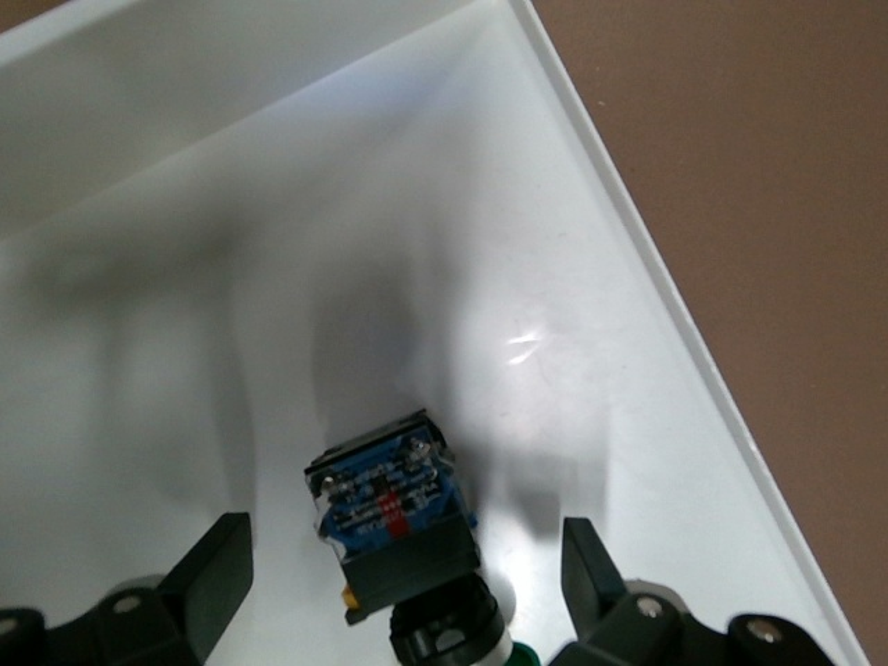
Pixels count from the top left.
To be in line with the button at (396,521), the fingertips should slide 2 mm left.
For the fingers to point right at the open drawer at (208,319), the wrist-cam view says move up.
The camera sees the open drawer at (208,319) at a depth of 157 mm.
